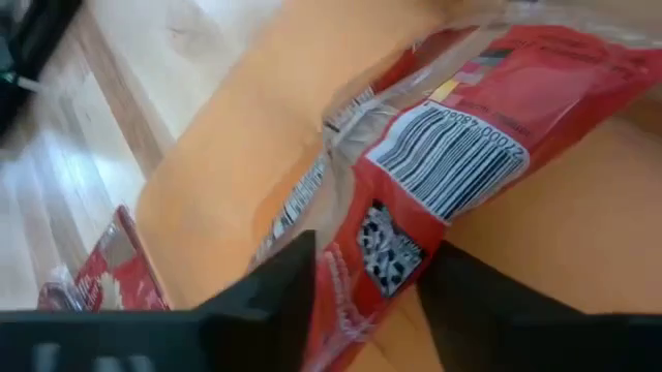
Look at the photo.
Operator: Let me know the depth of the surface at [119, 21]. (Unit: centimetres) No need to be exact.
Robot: I'd estimate 37 cm.
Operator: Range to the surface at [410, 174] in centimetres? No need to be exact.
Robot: Close to 8 cm.
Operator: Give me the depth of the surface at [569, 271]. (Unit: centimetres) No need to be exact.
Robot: The depth is 14 cm.
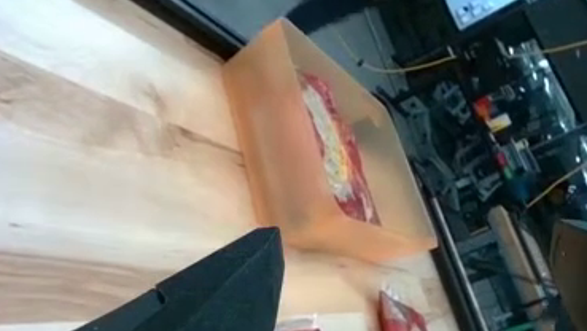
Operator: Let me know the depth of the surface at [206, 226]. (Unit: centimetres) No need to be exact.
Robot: I'd estimate 35 cm.
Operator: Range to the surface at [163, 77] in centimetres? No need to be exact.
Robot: Close to 39 cm.
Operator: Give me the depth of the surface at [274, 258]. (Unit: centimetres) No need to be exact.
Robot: The depth is 10 cm.
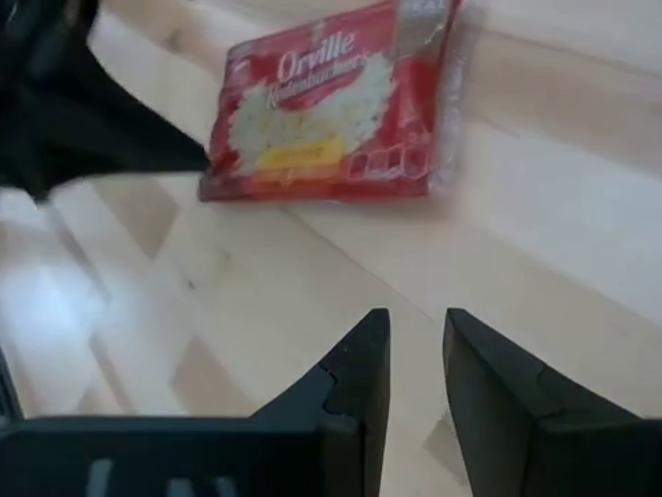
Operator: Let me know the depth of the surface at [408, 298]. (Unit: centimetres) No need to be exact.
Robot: I'd estimate 19 cm.
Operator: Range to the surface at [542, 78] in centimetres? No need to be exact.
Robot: Close to 17 cm.
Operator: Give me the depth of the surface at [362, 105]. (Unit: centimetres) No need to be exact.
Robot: The depth is 21 cm.
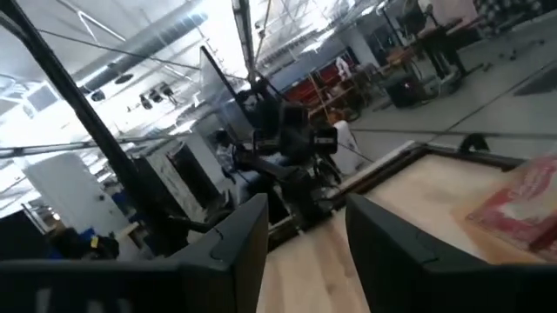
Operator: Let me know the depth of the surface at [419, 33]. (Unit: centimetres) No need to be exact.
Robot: I'd estimate 481 cm.
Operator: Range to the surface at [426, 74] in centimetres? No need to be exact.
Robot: Close to 490 cm.
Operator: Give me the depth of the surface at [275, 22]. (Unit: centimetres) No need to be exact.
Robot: The depth is 490 cm.
